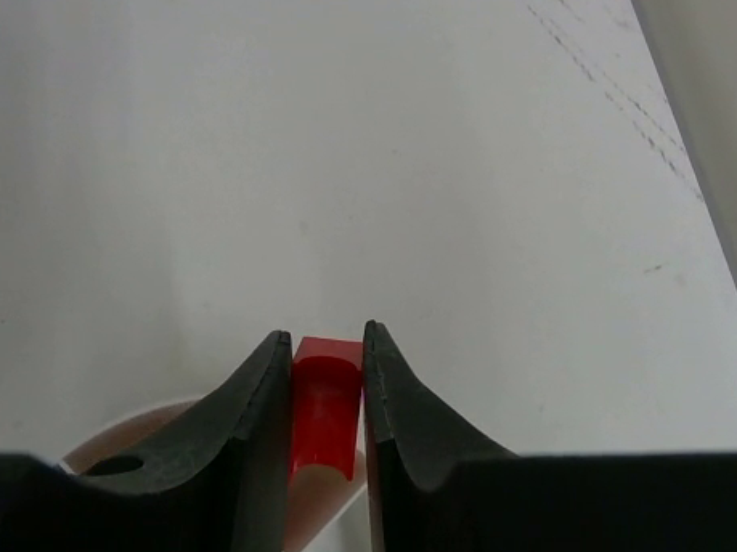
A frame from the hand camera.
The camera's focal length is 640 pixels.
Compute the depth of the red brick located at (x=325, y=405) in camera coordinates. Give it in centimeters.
~13.8 centimeters
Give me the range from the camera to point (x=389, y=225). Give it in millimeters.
~358 millimeters
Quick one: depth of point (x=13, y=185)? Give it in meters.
~0.296 meters
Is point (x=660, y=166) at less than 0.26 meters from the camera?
Nope
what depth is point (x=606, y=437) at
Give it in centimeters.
~36.5 centimeters
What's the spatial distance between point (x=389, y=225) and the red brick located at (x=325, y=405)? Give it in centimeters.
~22.9 centimeters
